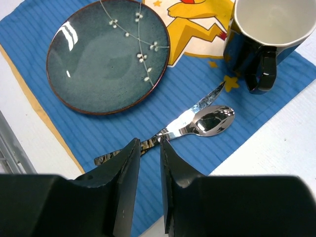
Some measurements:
Lateral offset, tool tip to the spoon at (212, 121) in inches? Just the number. Use signs: + is right.
3.2
Measured only along the gripper's pointing direction, how far away from the fingertips is the spoon at (212, 121) in inches? Just the number.
3.6
